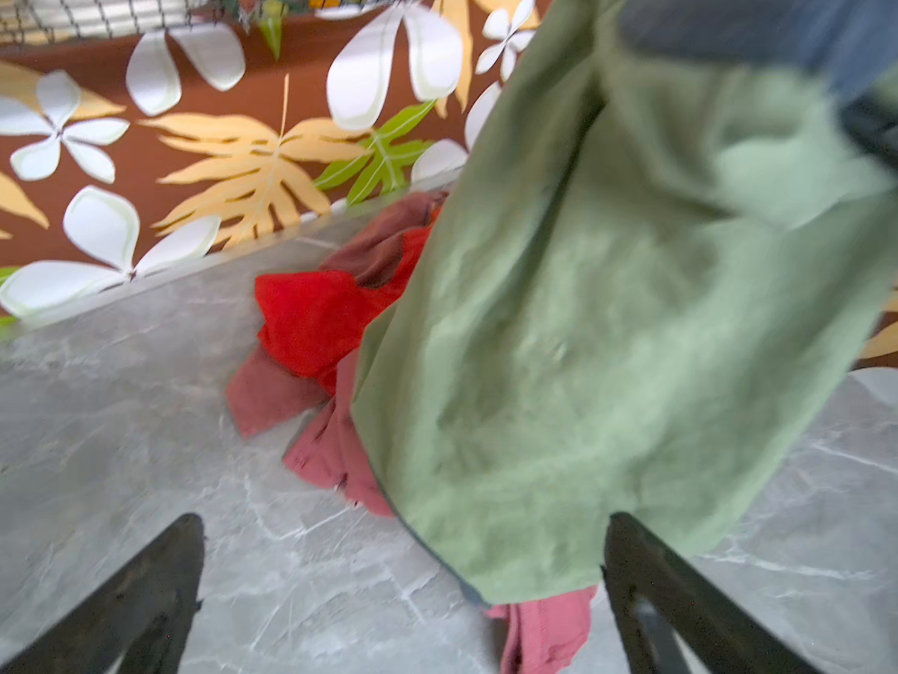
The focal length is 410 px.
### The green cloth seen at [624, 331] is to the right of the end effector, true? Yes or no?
yes

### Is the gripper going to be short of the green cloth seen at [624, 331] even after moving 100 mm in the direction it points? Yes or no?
no

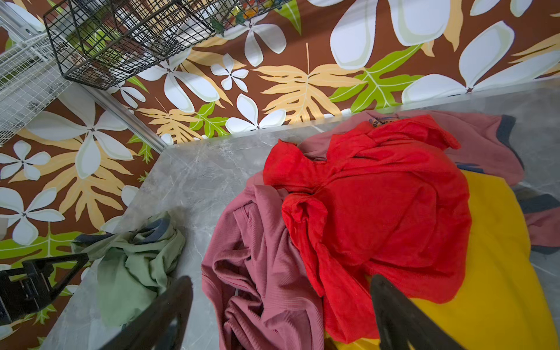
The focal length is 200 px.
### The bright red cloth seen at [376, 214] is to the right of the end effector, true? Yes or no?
yes

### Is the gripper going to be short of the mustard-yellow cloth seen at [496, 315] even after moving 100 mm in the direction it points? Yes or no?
no

